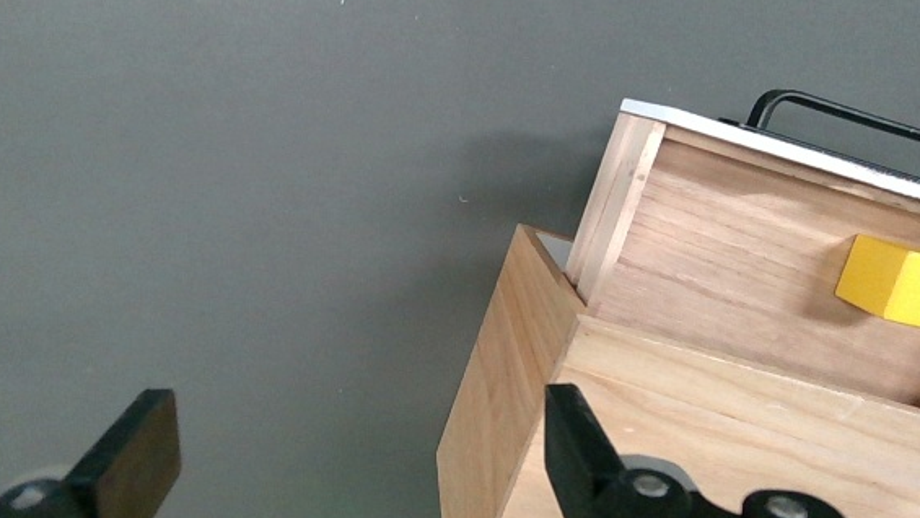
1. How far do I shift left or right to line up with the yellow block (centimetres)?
32.8 centimeters to the right, roughly.
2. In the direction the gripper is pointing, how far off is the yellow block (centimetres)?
It's 25.5 centimeters.
